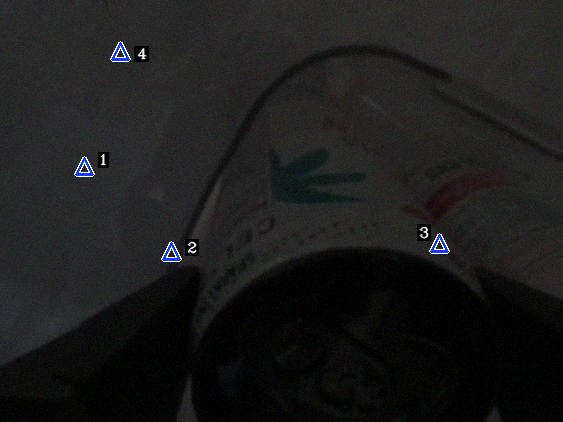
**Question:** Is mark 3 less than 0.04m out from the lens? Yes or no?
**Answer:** no

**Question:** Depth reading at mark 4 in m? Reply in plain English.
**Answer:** Maybe 0.212m.

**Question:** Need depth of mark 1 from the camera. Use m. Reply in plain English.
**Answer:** It's 0.231m away.

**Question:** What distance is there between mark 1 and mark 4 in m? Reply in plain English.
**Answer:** The distance is about 0.057m.

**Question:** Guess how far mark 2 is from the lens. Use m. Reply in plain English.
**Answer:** That's 0.256m.

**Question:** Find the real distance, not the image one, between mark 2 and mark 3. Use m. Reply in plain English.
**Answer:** Approximately 0.192m.

